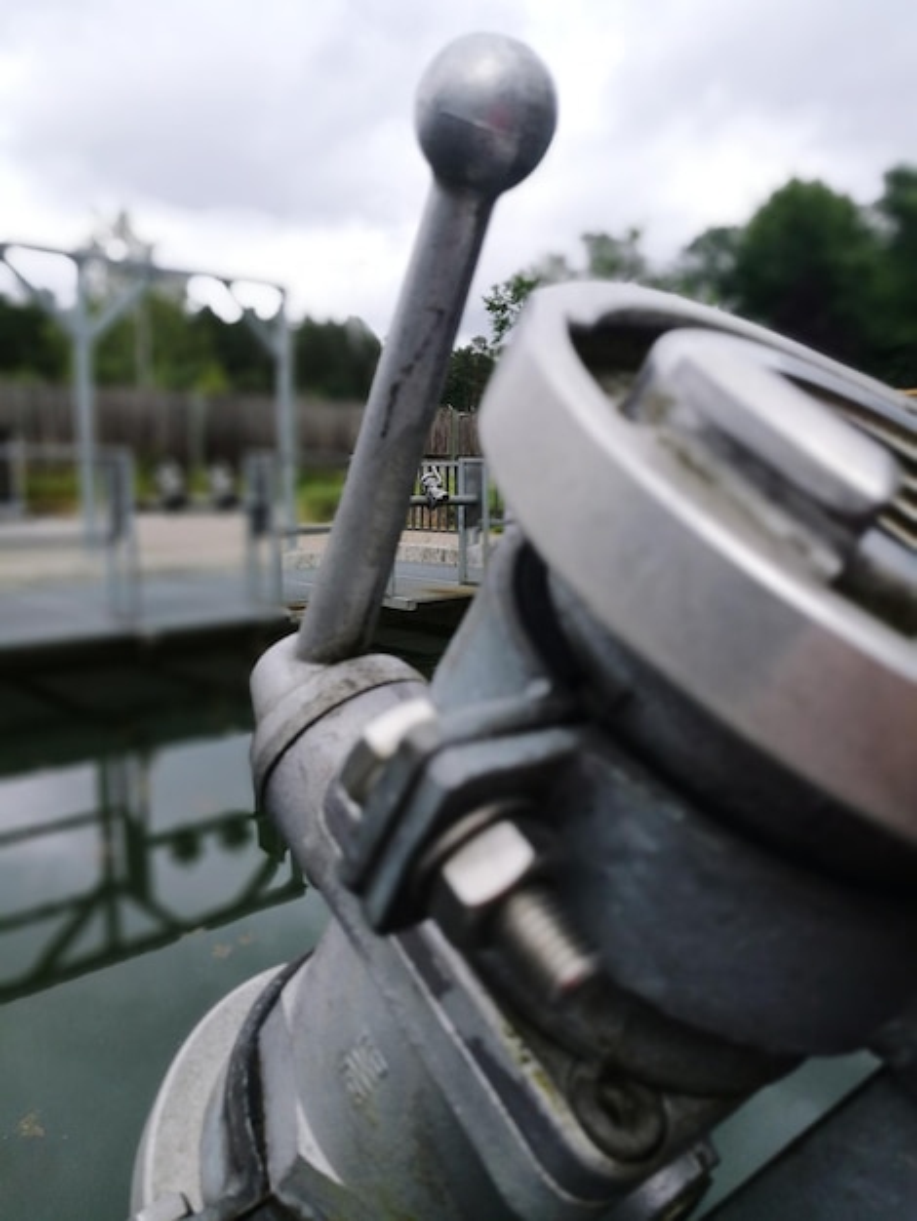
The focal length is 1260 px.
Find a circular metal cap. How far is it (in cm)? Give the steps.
Position in the image: (484, 114)
Edges: (475, 190), (494, 34)
Size in the image = √((494 − 475)² + (190 − 34)²) = 157 px
Actual size ≈ 2.9 cm
Distance from the camera = focal length × actual size ÷ size in the image = 1260 × 2.9 ÷ 157 = 23.3 cm
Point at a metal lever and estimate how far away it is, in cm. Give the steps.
Position in the image: (408, 379)
Edges: (326, 660), (508, 39)
Size in the image = √((508 − 326)² + (660 − 39)²) = 647 px
Actual size ≈ 13.1 cm
Distance from the camera = focal length × actual size ÷ size in the image = 1260 × 13.1 ÷ 647 = 25.5 cm
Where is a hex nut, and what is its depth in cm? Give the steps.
Position in the image: (480, 880)
Edges: (443, 931), (518, 827)
Size in the image = √((518 − 443)² + (931 − 827)²) = 128 px
Actual size ≈ 1.9 cm
Distance from the camera = focal length × actual size ÷ size in the image = 1260 × 1.9 ÷ 128 = 18.7 cm
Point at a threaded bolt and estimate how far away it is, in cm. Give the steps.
Position in the image: (543, 941)
Edges: (512, 894), (576, 987)
Size in the image = √((576 − 512)² + (987 − 894)²) = 113 px
Actual size ≈ 1.8 cm
Distance from the camera = focal length × actual size ÷ size in the image = 1260 × 1.8 ÷ 113 = 20.1 cm
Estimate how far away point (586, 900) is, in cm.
20.3
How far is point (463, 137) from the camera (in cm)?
23.6
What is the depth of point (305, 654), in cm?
30.0
